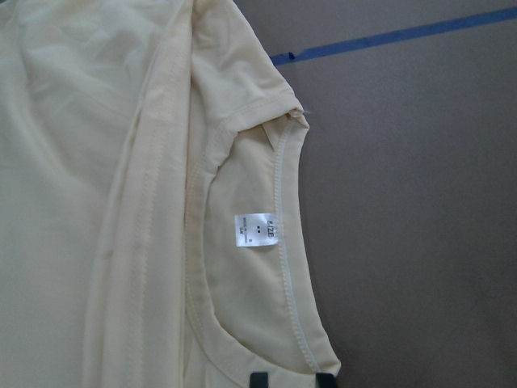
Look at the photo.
1. How wide is the label where the fingers would close on it in inches?
1.0 inches
